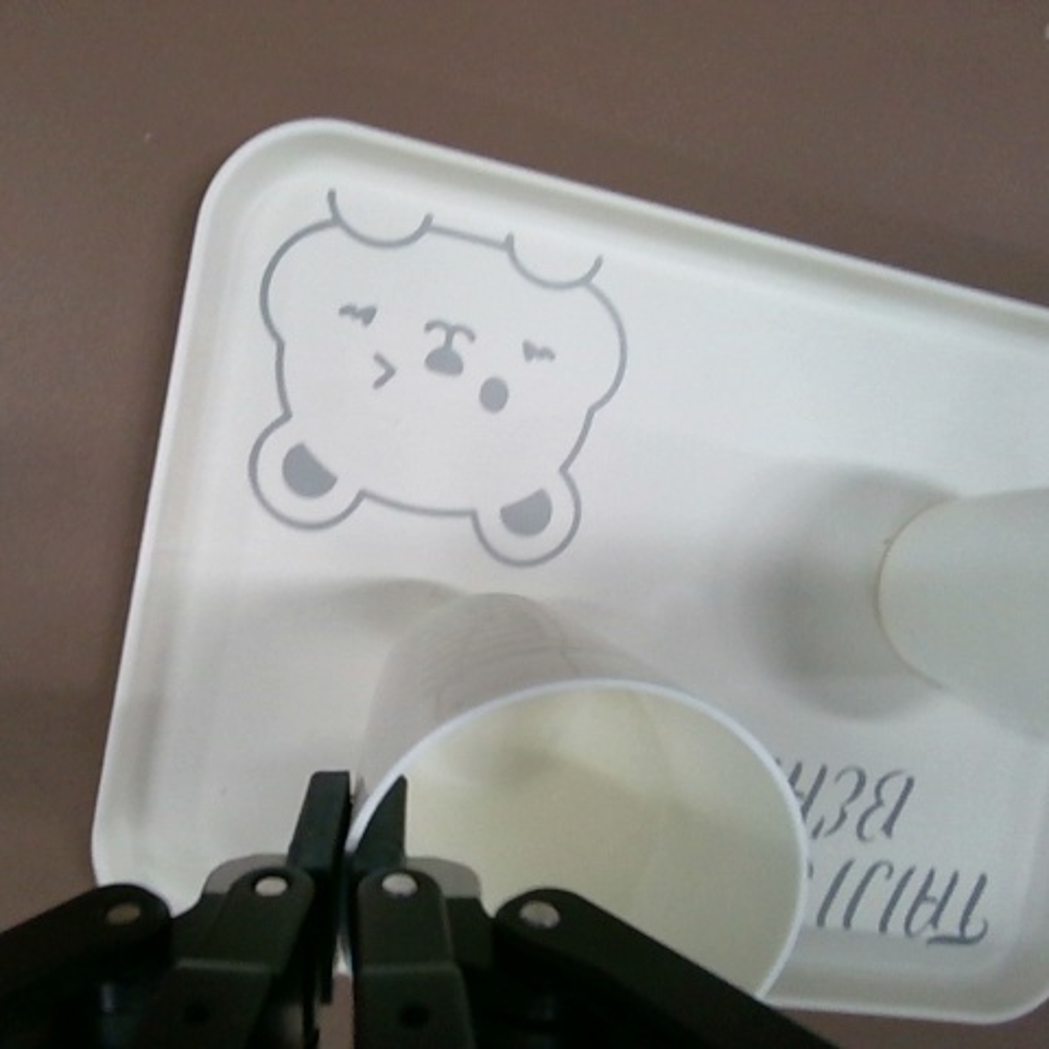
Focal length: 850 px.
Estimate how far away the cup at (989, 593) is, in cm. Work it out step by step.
Physical size ≈ 5.9 cm
Opposite edges: (989, 497), (989, 711)
Size in pixels = 711 - 497 = 214 px
Depth = focal length × physical size / size in pixels = 850 × 5.9 / 214 = 23.4 cm
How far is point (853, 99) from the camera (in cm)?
25.2
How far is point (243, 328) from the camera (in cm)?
22.4
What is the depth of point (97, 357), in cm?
22.1
